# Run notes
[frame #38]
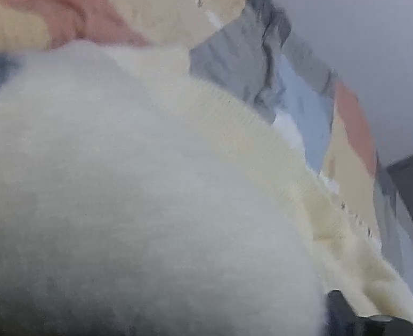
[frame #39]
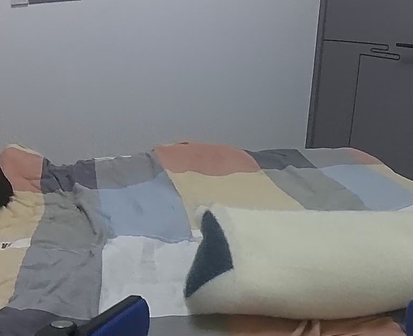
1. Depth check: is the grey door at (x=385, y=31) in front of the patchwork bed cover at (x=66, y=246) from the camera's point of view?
nope
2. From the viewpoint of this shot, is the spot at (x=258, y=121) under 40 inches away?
nope
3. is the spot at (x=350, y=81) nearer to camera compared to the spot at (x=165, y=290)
nope
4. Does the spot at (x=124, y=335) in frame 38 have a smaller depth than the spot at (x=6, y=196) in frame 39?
yep
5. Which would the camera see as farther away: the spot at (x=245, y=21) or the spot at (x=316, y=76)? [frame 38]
the spot at (x=316, y=76)
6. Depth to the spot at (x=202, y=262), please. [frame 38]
approximately 3.4 inches
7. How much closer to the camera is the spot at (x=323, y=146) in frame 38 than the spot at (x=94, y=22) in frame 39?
43.7 inches
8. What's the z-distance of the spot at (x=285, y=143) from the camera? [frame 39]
approximately 91.7 inches
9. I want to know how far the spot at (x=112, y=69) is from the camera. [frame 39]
approximately 75.9 inches
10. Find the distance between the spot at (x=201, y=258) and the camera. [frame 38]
approximately 3.4 inches
